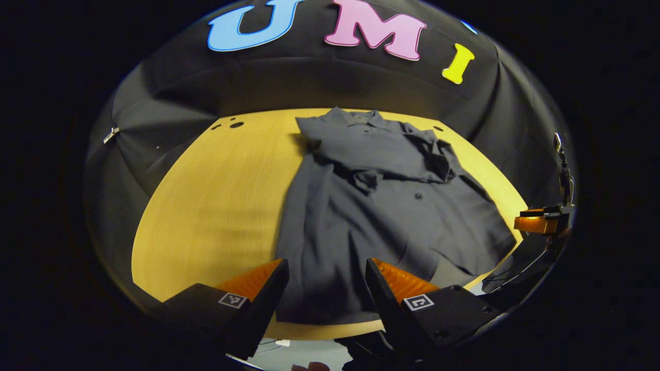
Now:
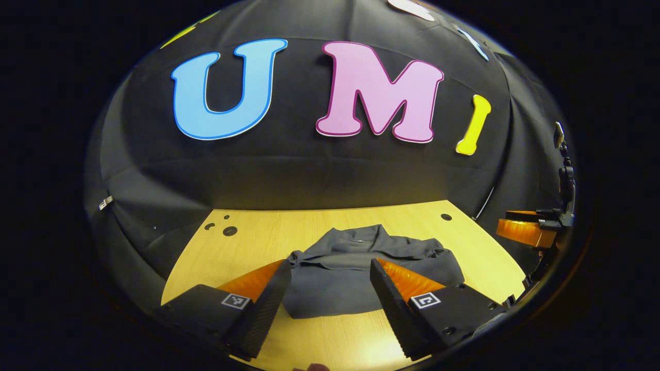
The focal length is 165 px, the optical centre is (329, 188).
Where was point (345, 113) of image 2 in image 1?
[347, 33]
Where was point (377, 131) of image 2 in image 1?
[372, 45]
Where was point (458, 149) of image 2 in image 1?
[444, 74]
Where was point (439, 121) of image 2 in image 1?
[424, 51]
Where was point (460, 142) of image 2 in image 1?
[446, 70]
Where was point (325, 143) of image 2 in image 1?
[331, 49]
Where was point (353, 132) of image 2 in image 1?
[353, 44]
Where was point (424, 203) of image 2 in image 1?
[418, 117]
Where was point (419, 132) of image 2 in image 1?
[407, 52]
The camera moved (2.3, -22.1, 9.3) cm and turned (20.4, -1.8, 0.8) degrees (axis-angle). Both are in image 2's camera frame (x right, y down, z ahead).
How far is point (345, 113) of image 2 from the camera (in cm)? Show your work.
In image 1: (347, 33)
Lens distortion: too large to triangulate
Depth ≈ 35.7 cm
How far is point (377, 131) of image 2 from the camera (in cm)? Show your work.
In image 1: (372, 45)
Lens distortion: too large to triangulate
Depth ≈ 39.4 cm
